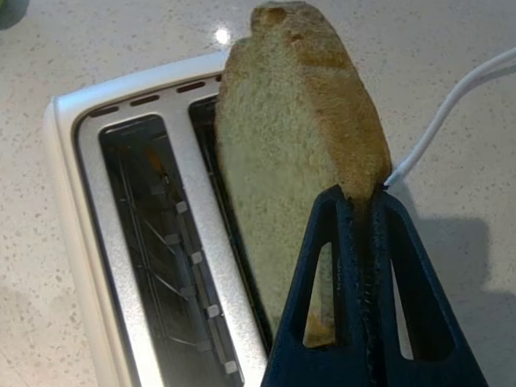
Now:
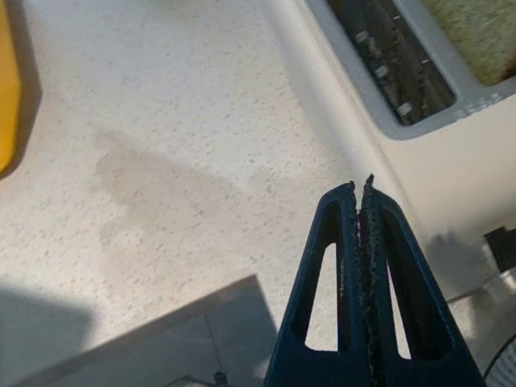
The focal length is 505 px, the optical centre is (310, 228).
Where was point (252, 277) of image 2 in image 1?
out of view
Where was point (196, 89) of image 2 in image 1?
[5, 172]
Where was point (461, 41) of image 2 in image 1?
[262, 310]
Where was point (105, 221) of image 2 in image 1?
out of view
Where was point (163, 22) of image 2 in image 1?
out of view
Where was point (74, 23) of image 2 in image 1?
out of view
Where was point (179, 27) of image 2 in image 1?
out of view
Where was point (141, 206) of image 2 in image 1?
out of view
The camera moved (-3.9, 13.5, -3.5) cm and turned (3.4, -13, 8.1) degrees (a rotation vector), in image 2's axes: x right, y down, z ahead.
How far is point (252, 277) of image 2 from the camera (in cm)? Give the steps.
Match in image 1: out of view, so can't triangulate
Depth by eye ≈ 39.8 cm
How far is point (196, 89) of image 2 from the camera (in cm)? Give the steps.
Match in image 1: (5, 172)
Lens distortion: small
Without the rotation = (5, 172) rotated by (-3.4, 13, -8.1) degrees = (143, 238)
Shift in y = 238 − 89 = 149 px
Pixels from centre = 238 − 228 = 10 px
Depth = (focal length × move down − pixels from centre × move ahead) / shift = (505 × 13.5 − 10 × (-3.5)) / 149 = (6817.5 − (-35)) / 149 = 6852.5 / 149 = 46.0 cm
